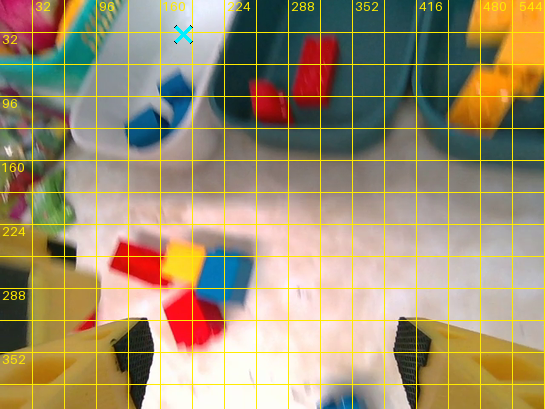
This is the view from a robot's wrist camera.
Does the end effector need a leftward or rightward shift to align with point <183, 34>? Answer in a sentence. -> To line up with point <183, 34>, the gripper must shift left.
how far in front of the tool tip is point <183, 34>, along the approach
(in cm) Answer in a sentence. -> To be level with point <183, 34>, the gripper must still advance 41.1 centimeters.
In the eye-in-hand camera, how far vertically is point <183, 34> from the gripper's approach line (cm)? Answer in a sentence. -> To bring the jaws onto point <183, 34> vertically in the wrist view, the gripper should travel 8.7 centimeters up.
